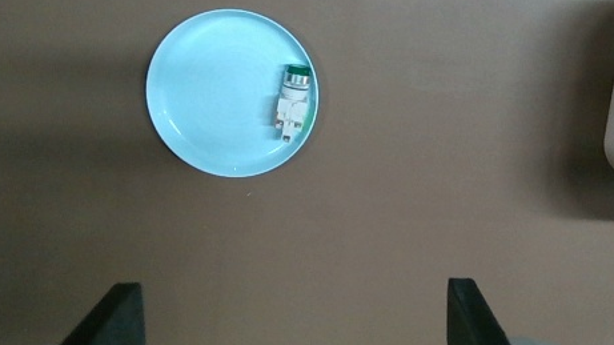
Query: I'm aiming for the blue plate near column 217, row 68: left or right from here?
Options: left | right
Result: left
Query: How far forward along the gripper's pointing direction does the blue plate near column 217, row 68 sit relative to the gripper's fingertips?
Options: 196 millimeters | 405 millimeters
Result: 405 millimeters
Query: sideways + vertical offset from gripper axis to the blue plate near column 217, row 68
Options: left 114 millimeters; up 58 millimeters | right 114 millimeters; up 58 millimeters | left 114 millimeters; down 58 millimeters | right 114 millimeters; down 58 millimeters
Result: left 114 millimeters; up 58 millimeters
